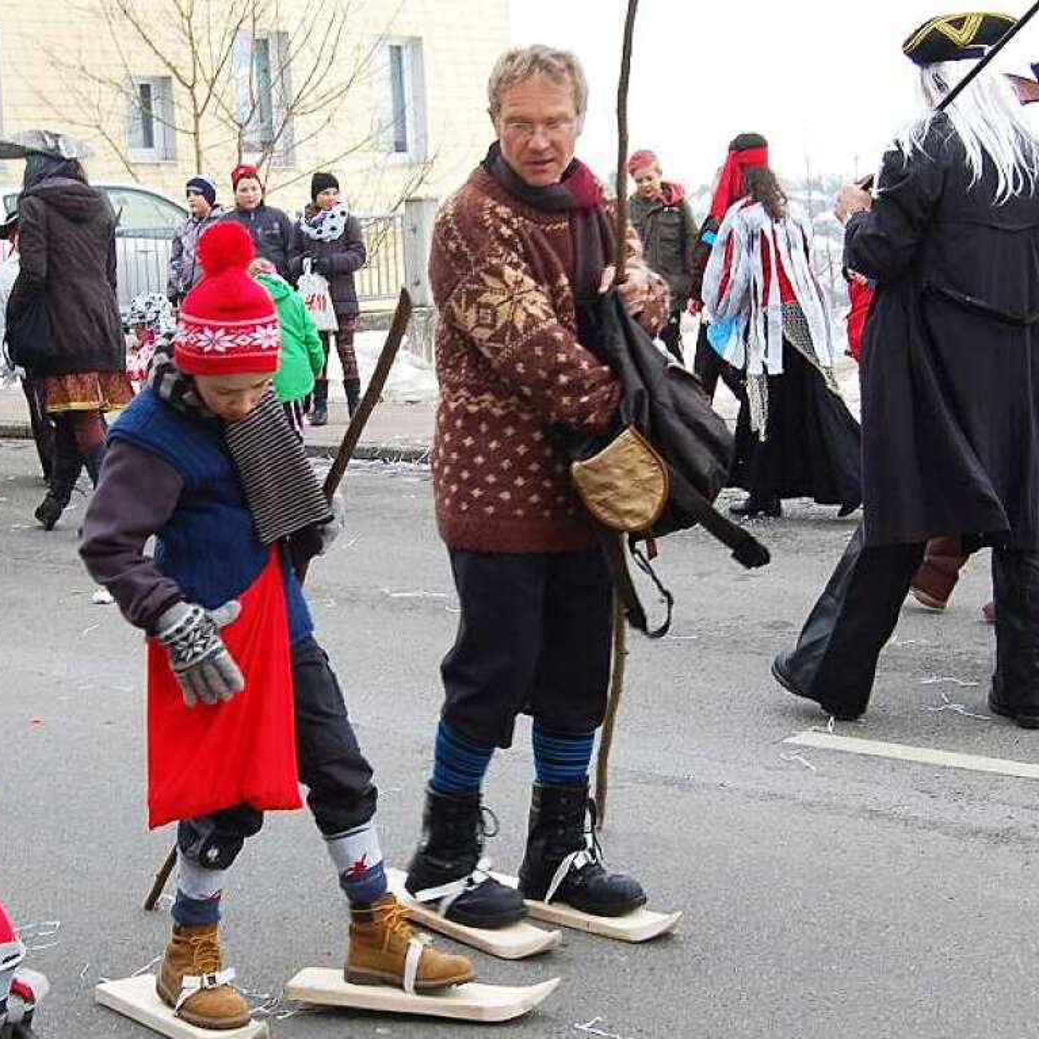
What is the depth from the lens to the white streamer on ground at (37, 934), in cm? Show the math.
Opposite edges: (18, 931), (61, 931)
Real size across the line of sight: about 10.0 cm
Size in pixels = 61 - 18 = 43 px
Focal length: about 2130 px
Distance from the camera = focal length * real size / size in pixels = 2130 * 10.0 / 43 = 495.3 cm
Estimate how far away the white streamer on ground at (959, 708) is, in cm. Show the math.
Opposite edges: (925, 707), (994, 716)
Real size across the line of sight: about 22.2 cm
Size in pixels = sqrt((994 - 925)^2 + (716 - 707)^2) = 70 px
Distance from the camera = focal length * real size / size in pixels = 2130 * 22.2 / 70 = 675.5 cm
